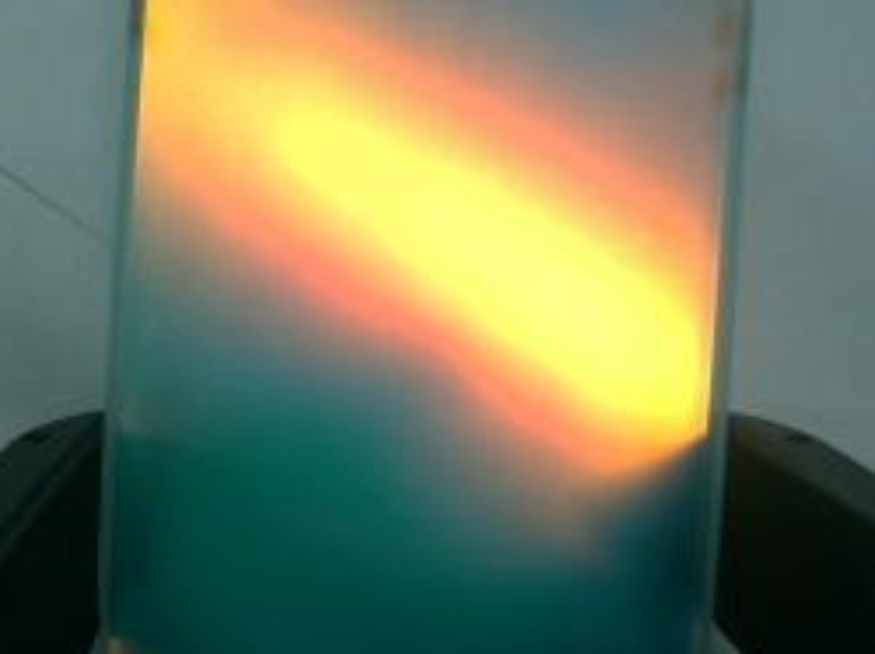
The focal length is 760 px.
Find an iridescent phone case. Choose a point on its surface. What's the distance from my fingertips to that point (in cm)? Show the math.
Where the fingertips would meet: pixel (391, 463), depth ≈ 11.2 cm
Iridescent phone case: pixel (418, 396), depth ≈ 8.4 cm
Ahead = object depth − fingertip depth = 8.4 − 11.2 = -2.8 cm
Right of the fingertips ≈ 0.1 cm
Down from the fingertips ≈ -0.9 cm
Total distance = √(ahead² + right² + down²) = √((-2.8)² + 0.1² + (-0.9)²) = 2.9 cm
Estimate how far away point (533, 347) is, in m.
0.085
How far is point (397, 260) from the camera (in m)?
0.084
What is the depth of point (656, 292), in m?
0.085
